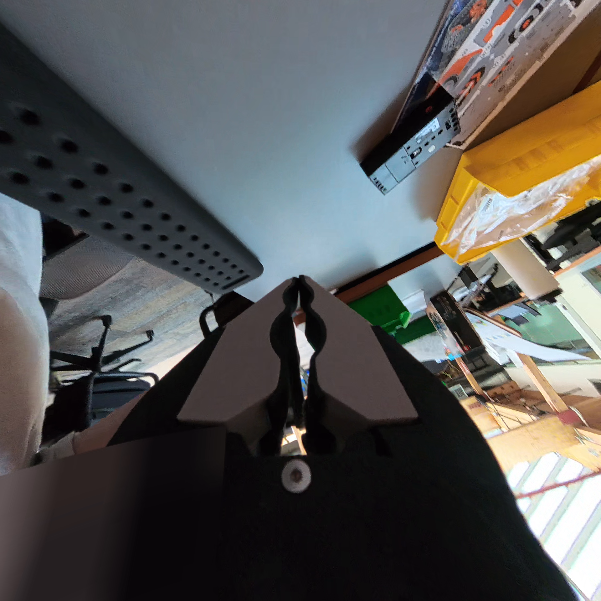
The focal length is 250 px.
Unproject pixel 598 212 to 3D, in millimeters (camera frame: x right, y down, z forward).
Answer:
(2445, -725, 2066)

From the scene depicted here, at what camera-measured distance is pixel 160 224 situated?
26.0 centimetres

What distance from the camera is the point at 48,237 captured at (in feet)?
1.21

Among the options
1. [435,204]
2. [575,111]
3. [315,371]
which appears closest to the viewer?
[315,371]

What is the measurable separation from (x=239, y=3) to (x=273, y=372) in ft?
0.76

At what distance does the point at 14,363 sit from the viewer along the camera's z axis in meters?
0.22

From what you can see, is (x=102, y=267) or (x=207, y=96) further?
(x=102, y=267)

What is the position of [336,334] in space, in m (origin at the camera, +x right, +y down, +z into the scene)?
(0.013, 0.013, 0.092)

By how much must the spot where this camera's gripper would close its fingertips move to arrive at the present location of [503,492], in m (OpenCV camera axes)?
(0.043, 0.052, -0.102)

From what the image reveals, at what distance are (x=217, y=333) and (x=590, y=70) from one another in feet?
1.82

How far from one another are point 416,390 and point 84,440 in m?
0.36

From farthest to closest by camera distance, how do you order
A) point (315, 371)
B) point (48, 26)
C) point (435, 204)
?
point (435, 204)
point (48, 26)
point (315, 371)

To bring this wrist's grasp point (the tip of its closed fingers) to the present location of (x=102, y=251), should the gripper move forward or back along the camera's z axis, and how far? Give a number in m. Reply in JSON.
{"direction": "forward", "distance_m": 0.255}

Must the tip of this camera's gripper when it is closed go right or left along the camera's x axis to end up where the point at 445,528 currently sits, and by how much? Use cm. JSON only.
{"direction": "right", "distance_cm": 2.7}

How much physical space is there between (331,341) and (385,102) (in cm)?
28.6

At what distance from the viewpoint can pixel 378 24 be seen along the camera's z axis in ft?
0.65

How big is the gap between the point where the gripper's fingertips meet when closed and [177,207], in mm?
175

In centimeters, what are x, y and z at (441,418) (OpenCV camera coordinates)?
(3.6, 3.0, 6.4)

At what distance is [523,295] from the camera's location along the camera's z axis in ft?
10.34

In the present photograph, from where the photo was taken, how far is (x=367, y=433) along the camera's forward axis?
0.06 metres

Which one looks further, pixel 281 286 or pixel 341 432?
pixel 281 286

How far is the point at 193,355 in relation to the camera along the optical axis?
83 mm

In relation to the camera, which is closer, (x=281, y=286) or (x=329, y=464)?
(x=329, y=464)

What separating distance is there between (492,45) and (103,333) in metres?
1.98

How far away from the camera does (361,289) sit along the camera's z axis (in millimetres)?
712

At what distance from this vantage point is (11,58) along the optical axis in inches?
5.37

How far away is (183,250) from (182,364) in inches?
10.27
